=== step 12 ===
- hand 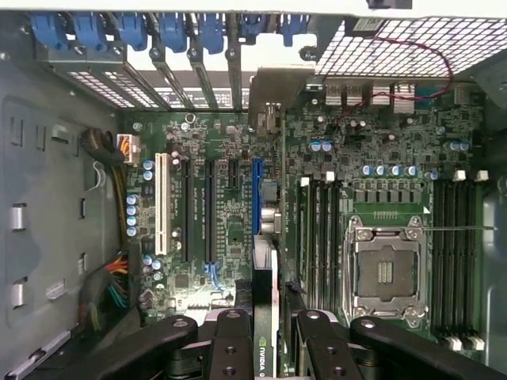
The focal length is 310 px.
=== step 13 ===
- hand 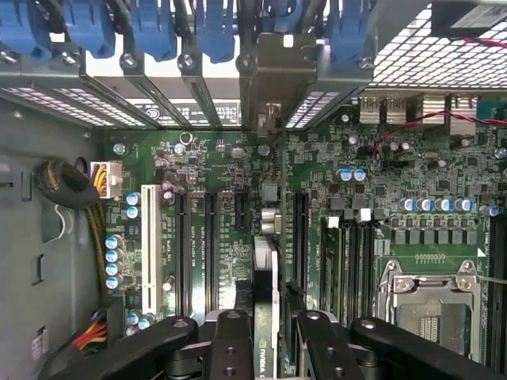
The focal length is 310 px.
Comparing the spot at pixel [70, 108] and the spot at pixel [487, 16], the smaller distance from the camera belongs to the spot at pixel [487, 16].
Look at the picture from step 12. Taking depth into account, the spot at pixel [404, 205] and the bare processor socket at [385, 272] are 0.063 metres apart.
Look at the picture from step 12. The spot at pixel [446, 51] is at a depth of 0.184 metres.
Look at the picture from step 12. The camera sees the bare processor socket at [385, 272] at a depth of 0.279 metres.
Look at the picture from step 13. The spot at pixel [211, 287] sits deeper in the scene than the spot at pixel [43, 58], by 0.115 metres.
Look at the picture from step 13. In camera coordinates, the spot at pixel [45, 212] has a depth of 0.164 metres.
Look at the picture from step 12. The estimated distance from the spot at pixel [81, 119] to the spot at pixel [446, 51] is 0.238 metres.
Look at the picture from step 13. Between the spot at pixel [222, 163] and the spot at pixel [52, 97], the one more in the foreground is the spot at pixel [52, 97].
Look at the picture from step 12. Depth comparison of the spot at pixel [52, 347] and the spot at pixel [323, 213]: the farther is the spot at pixel [323, 213].
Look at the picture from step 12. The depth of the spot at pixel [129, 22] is 0.150 metres.
